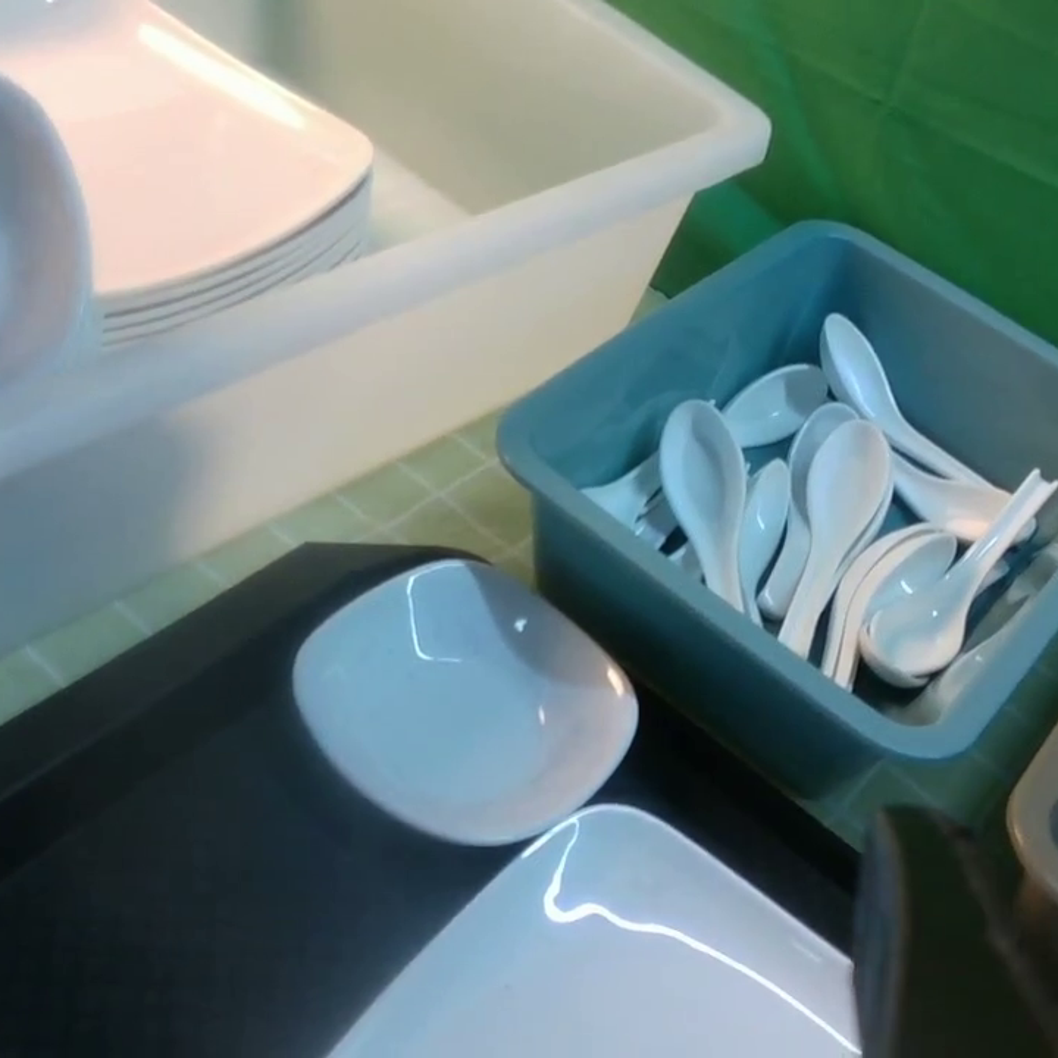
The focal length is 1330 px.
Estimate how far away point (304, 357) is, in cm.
50.5
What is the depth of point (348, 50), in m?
0.815
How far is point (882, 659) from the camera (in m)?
0.562
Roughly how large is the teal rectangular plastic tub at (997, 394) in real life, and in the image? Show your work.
Physical span ≈ 21.6 cm
Edges: (612, 341), (1041, 650)
Span in the image = sqrt((1041 - 612)^2 + (650 - 341)^2) = 529 px
